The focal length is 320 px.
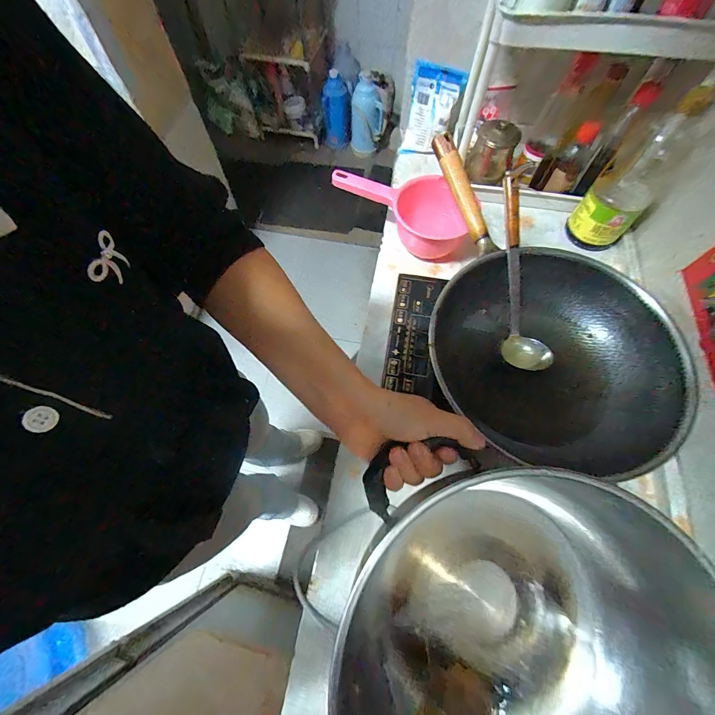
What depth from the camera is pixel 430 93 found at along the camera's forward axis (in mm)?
679

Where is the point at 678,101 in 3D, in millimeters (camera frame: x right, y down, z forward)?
(486, -387, 489)

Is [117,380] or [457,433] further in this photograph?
[117,380]

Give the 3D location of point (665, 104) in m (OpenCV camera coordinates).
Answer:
(0.475, -0.390, 0.499)

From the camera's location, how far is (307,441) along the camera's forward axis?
46.11 inches

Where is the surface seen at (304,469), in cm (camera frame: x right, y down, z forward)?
(-18.9, 40.0, 115.3)

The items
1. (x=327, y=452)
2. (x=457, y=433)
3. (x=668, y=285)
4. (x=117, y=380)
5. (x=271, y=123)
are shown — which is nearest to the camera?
(x=457, y=433)

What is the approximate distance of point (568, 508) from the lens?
31.5 cm

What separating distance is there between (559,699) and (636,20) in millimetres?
791

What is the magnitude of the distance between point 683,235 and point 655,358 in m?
0.238

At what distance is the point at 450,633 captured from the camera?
34.3 centimetres

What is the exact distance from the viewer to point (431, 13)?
0.588 metres

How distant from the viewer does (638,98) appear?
1.803ft

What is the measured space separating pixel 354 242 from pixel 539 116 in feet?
3.054

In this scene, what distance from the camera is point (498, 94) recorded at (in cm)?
67.2

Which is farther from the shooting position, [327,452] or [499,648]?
[327,452]

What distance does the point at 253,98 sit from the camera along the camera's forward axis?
164.3 cm

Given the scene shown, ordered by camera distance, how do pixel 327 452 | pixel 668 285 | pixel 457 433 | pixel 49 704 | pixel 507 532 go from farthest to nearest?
pixel 327 452
pixel 668 285
pixel 49 704
pixel 507 532
pixel 457 433

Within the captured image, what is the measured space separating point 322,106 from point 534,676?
6.555 ft

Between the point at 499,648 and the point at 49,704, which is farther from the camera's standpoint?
the point at 49,704

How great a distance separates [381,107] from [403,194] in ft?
3.622

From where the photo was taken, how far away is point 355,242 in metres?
1.501

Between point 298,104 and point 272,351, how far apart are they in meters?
1.841
